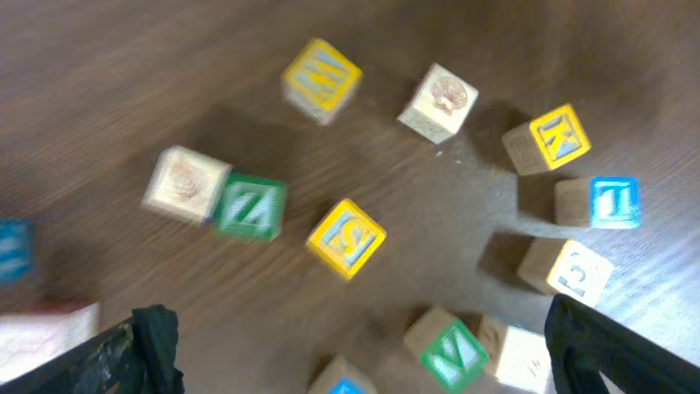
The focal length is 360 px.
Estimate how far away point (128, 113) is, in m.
0.22
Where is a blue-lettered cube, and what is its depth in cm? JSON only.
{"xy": [598, 198], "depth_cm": 21.6}
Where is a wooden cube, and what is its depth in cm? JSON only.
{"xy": [433, 115], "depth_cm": 20.7}
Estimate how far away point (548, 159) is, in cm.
21.2
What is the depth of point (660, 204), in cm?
25.7
